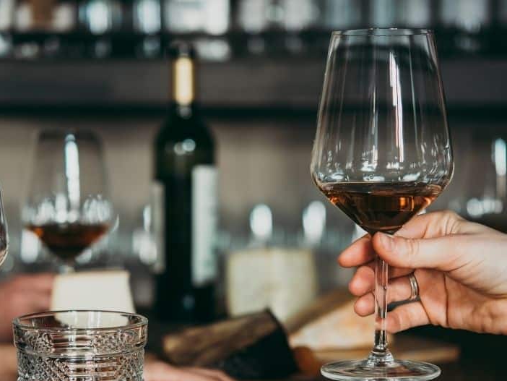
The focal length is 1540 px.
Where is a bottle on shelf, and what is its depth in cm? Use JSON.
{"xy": [183, 202], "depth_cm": 162.1}
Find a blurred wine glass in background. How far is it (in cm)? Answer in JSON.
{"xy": [69, 195], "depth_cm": 152.4}
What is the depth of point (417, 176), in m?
0.950
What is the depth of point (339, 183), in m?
0.963
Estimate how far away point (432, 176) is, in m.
0.951
